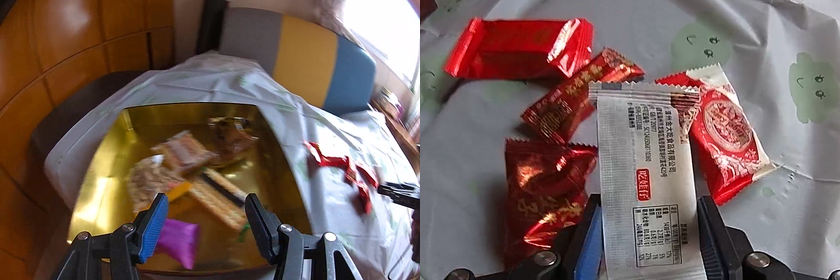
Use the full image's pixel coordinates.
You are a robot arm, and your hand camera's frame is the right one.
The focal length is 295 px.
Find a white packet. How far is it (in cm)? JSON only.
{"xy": [643, 170], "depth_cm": 10.9}
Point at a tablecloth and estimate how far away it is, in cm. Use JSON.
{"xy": [794, 31], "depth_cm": 22.8}
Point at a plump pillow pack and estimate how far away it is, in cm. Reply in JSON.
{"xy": [519, 47], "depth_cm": 19.1}
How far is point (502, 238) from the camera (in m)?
0.14
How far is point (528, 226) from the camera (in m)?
0.13
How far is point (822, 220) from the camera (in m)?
0.15
